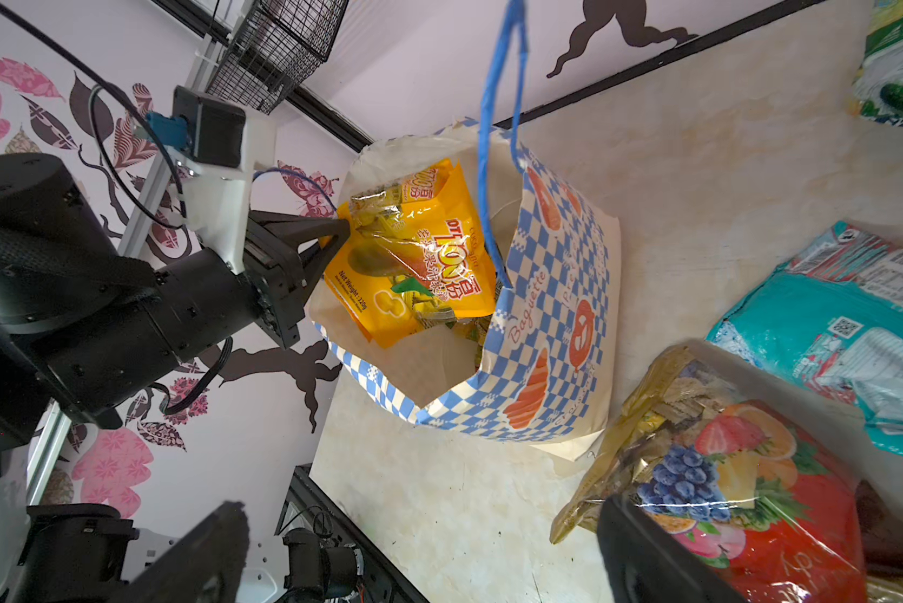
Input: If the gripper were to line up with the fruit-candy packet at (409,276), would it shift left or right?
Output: left
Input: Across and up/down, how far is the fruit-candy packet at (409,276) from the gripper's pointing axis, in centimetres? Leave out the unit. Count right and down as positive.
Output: (-1.6, 3.6)
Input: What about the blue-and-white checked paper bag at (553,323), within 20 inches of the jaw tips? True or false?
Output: True.
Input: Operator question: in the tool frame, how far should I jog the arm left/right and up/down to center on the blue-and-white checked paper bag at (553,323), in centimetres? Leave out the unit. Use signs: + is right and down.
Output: (9.5, 4.1)
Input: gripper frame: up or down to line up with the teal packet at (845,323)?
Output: down
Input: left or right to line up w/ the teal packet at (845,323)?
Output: right
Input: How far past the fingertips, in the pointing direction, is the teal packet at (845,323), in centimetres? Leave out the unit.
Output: 16.6
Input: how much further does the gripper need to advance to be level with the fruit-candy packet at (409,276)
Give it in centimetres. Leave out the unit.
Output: 25.7
